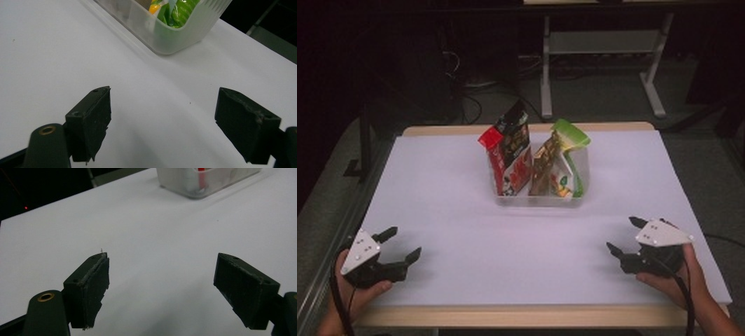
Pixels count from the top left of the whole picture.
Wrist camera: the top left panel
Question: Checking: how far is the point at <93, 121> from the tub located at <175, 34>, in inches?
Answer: About 6 in.

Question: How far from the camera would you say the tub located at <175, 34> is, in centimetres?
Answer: Its depth is about 19 cm.

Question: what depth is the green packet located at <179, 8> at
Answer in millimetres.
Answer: Looks like 184 mm.

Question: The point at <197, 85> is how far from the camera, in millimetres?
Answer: The depth is 207 mm.

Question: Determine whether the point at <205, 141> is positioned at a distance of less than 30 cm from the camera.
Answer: Yes

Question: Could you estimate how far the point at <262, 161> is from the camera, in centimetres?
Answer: About 7 cm.

